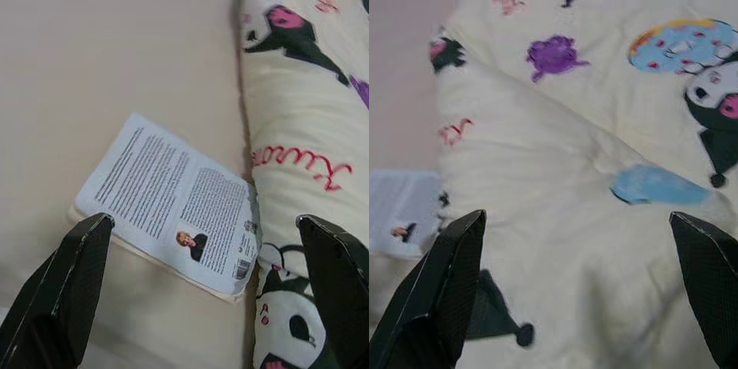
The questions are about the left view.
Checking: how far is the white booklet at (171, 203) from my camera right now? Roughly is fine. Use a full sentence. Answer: The estimated depth of the white booklet at (171, 203) from the camera is 30 centimetres.
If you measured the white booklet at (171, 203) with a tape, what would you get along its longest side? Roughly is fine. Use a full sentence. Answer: The longest measurement of the white booklet at (171, 203) is around 17 centimetres.
